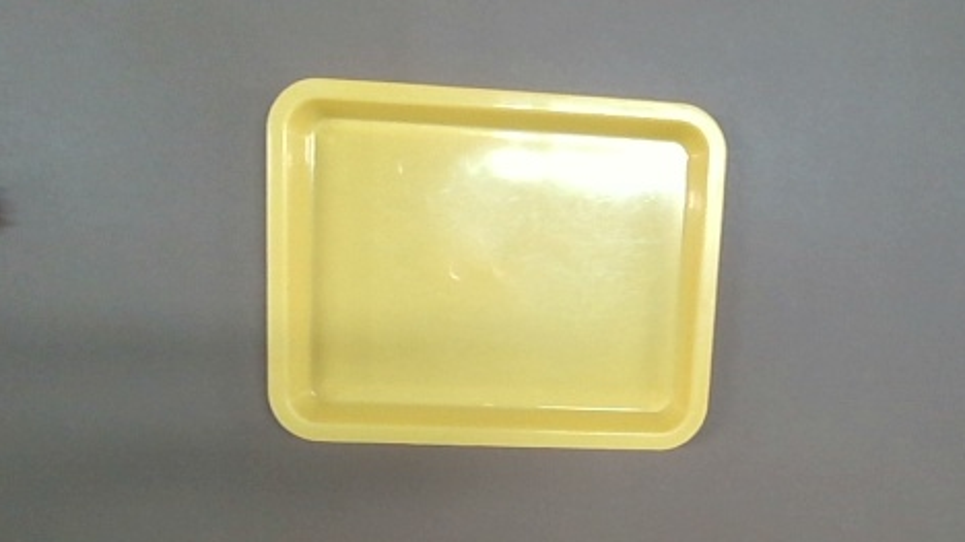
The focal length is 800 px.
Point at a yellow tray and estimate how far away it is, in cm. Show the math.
Pixel: (493, 97)
Opposite edges: (267, 258), (718, 272)
Size in pixels = √((718 − 267)² + (272 − 258)²) = 451 px
Actual size ≈ 33.4 cm
Depth = focal length × actual size ÷ size in pixels = 800 × 33.4 ÷ 451 = 59.2 cm
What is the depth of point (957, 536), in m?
0.692
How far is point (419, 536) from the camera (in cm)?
64.7
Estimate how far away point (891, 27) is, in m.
0.618
